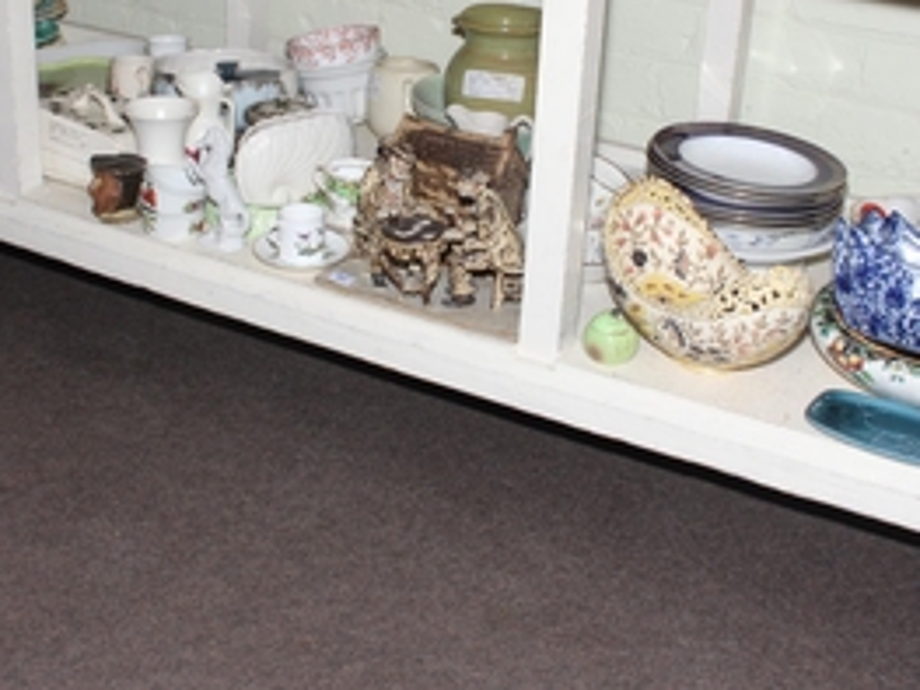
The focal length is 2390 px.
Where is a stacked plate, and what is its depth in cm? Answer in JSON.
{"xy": [753, 187], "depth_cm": 247.7}
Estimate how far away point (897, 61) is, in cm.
281.3
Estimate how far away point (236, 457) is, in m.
2.63
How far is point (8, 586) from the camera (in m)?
2.39
